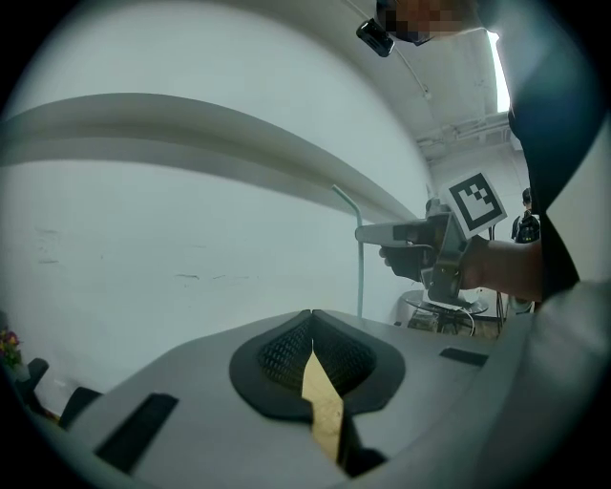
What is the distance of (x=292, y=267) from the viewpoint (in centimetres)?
58.0

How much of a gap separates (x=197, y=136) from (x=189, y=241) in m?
0.372

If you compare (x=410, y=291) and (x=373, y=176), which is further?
(x=410, y=291)

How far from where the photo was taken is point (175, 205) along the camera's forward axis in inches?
13.58

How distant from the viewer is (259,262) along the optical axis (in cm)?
50.4

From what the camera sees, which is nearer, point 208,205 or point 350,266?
point 208,205

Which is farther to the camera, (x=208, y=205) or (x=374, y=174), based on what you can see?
(x=374, y=174)

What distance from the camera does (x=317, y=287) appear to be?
0.651 metres

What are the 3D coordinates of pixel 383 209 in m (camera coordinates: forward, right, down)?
(1.032, 0.592, -0.261)

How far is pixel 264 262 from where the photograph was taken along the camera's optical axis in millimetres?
516

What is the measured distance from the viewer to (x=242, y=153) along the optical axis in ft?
1.525

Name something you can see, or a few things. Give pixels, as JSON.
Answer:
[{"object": "straw", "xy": [360, 268]}]

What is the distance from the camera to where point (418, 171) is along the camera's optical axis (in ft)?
4.647

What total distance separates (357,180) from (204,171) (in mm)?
670

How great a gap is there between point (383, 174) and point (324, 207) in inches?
17.96

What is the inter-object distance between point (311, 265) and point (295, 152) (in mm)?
480

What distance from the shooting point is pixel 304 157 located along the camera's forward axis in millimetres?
539

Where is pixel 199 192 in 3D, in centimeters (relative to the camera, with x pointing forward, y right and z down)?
(38.7, -34.9, -16.4)
